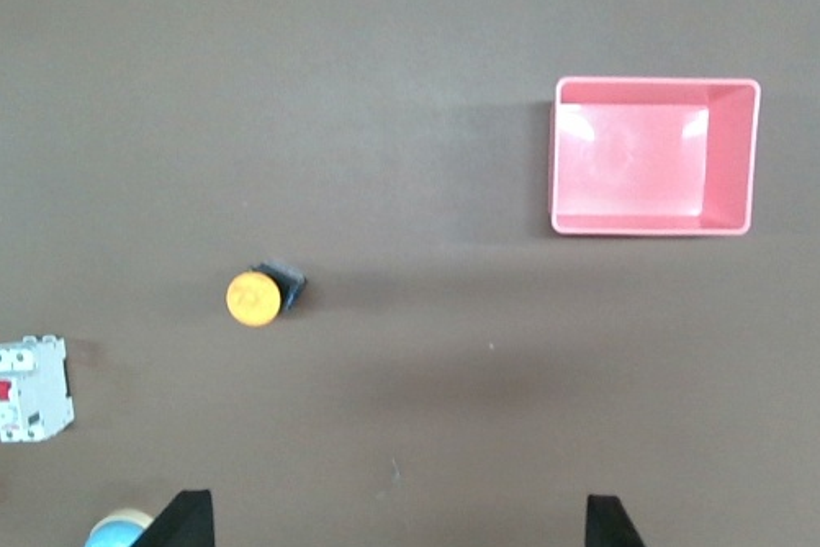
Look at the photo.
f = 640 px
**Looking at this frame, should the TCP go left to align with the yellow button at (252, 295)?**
yes

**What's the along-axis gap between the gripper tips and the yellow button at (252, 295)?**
The yellow button at (252, 295) is 29.9 cm ahead.

